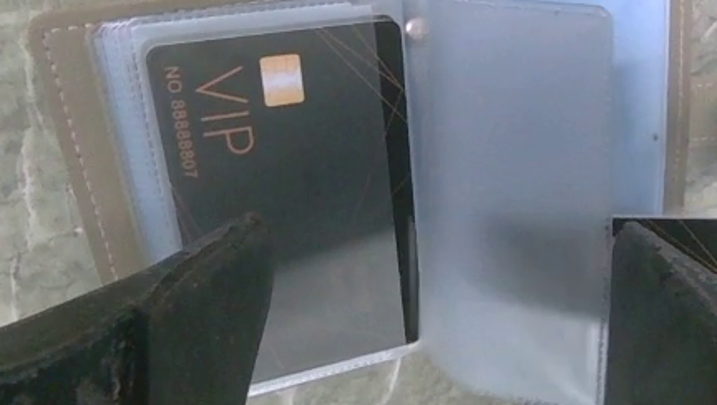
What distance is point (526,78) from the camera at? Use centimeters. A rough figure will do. approximately 17 cm
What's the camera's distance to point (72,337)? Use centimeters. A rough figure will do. approximately 9 cm
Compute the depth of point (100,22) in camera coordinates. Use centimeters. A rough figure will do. approximately 15 cm
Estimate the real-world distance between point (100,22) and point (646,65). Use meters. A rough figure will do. approximately 0.13 m
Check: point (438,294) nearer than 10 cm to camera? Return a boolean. false
